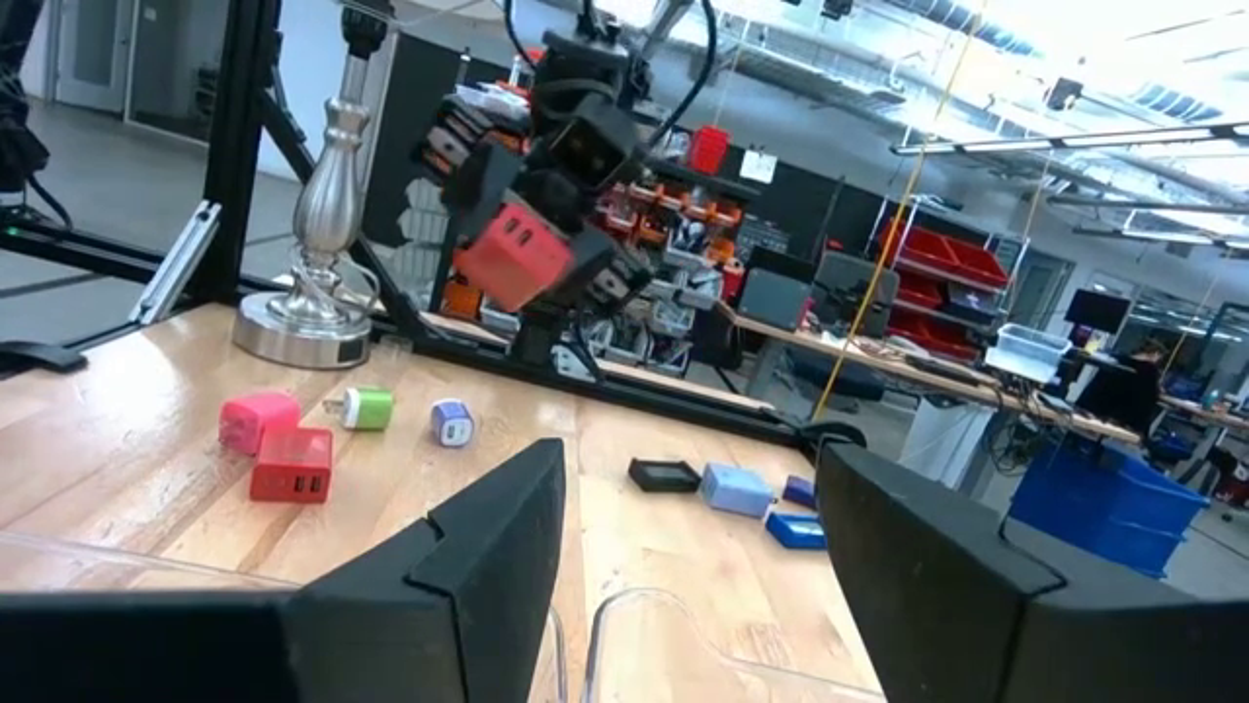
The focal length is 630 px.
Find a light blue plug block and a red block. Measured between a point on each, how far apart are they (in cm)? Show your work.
Light blue plug block: pixel (734, 491), depth ≈ 55.7 cm
Red block: pixel (297, 448), depth ≈ 40.0 cm
Difference in the image plane ≈ 31.1 cm
Depth difference = 55.7 − 40.0 = 15.7 cm
Total distance = √(difference in the image plane² + depth difference²) = √(31.1² + 15.7²) = 34.8 cm
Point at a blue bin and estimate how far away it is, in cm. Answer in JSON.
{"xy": [1095, 498], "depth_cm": 258.9}
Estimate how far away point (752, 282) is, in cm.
219.9
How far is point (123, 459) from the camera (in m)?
0.382
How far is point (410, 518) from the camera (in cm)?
41.5
